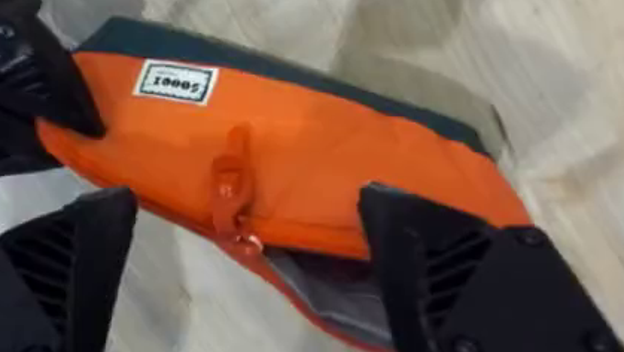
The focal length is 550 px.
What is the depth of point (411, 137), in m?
0.241
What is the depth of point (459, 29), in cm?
26.1
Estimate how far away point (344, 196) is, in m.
0.223
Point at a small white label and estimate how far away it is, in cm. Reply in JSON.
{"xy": [174, 81], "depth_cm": 25.5}
